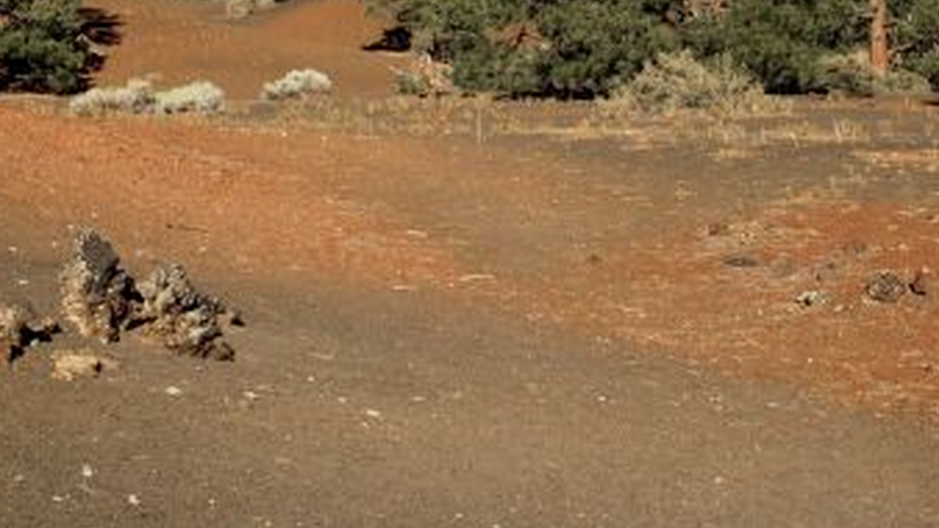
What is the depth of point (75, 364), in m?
7.840
